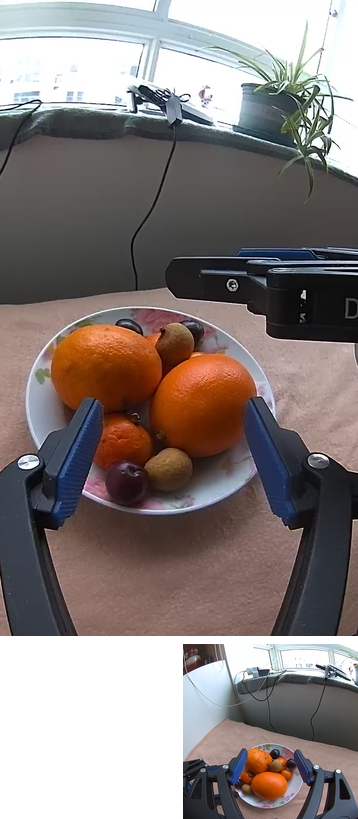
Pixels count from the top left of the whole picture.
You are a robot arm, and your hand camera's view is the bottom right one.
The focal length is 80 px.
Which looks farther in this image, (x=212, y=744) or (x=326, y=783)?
(x=212, y=744)

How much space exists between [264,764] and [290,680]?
1.021 ft

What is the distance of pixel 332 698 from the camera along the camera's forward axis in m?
0.235

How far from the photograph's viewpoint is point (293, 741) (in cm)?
27.3

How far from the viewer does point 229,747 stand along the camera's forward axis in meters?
0.302

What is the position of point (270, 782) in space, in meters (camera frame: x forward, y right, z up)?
(0.131, 0.000, -0.093)

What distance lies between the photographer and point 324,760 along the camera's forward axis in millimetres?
195

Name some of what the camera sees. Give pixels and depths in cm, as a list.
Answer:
- smooth plums (274, 754): 20.9 cm

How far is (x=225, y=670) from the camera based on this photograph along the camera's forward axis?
362 mm

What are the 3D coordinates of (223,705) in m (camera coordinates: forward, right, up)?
(0.448, -0.299, 0.163)

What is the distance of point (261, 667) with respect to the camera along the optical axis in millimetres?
683

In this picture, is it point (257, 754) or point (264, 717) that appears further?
point (264, 717)

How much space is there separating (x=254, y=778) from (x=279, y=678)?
352mm

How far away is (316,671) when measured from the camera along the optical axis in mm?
659

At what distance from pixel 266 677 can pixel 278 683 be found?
72 mm

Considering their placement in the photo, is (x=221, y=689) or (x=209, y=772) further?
(x=221, y=689)

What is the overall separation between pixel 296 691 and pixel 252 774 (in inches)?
12.89

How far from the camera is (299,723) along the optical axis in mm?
388
